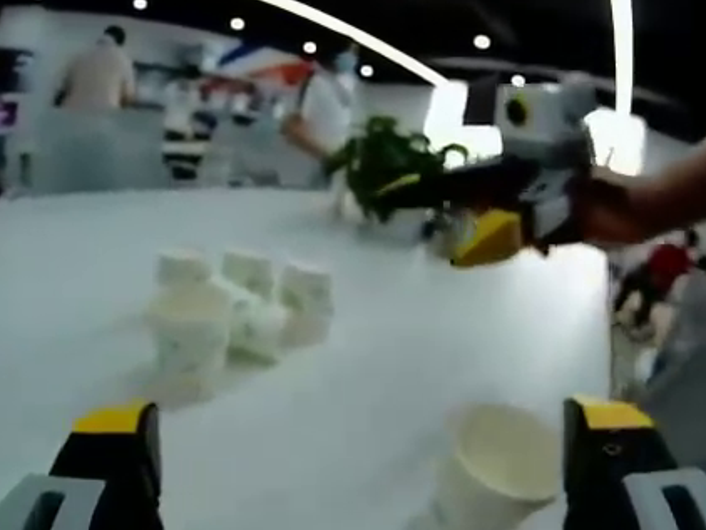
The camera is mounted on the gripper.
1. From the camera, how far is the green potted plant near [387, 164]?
Its depth is about 777 mm.
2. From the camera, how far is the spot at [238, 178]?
Its depth is about 2345 mm.
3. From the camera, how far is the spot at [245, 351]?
Its depth is about 344 mm.
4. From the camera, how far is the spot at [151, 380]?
Its depth is about 267 mm.
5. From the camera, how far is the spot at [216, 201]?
Its depth is about 967 mm.
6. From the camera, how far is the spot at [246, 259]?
Its depth is about 366 mm.
